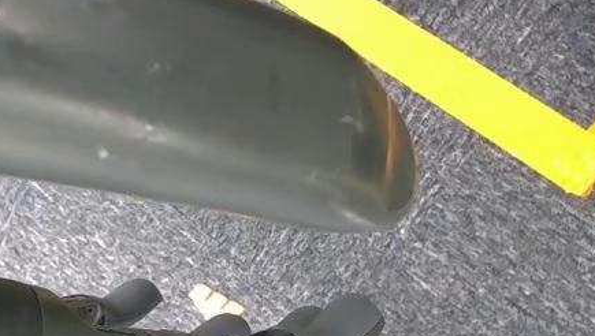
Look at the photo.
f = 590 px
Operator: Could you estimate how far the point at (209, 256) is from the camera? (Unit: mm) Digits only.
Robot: 742
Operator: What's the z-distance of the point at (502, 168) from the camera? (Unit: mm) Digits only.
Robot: 620
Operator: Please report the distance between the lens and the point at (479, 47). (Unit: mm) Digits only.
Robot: 611
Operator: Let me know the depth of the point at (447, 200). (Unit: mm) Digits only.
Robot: 640
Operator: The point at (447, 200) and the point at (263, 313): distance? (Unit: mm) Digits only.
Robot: 262
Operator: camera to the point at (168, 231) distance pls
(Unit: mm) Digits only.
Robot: 758
